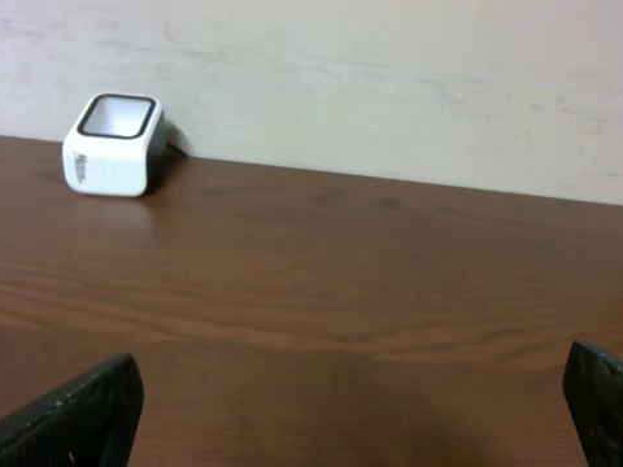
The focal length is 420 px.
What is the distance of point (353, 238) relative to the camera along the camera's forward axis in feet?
1.475

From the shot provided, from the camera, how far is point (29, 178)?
502 mm

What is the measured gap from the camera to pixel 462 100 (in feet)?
1.759

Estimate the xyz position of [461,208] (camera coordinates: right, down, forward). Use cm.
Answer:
(19.5, -3.3, 53.3)

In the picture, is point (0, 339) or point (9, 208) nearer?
point (0, 339)

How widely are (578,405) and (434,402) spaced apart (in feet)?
0.686

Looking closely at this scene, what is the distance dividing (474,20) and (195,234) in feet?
1.343

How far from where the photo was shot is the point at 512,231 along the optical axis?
0.493 meters

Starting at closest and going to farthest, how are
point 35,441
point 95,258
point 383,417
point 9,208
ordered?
point 35,441 → point 383,417 → point 95,258 → point 9,208

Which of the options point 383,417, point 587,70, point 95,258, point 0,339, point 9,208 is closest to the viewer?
point 383,417

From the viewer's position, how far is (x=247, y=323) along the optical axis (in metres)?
0.332

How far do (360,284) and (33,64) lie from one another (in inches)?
19.70

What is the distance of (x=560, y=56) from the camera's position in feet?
1.646

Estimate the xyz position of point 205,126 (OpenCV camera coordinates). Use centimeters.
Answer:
(-14.0, -14.4, 57.7)

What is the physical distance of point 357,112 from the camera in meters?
0.554

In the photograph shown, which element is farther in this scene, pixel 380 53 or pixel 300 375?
pixel 380 53

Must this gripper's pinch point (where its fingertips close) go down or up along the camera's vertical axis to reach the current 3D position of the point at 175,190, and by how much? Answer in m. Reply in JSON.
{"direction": "up", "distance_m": 0.086}

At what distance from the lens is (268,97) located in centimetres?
55.2

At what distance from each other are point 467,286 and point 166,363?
0.882 feet

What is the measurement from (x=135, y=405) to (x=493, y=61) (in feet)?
1.824

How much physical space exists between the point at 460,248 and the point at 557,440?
22.4 cm

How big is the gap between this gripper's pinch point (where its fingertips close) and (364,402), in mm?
200

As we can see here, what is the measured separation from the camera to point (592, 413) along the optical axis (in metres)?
0.081

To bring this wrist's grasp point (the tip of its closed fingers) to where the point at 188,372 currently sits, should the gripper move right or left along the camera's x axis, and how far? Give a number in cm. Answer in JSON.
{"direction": "left", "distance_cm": 8.9}

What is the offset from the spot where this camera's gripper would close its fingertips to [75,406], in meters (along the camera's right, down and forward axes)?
(-0.048, -0.004, -0.018)

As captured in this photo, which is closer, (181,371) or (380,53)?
(181,371)

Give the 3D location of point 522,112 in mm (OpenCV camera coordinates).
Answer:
(281, -162, 538)
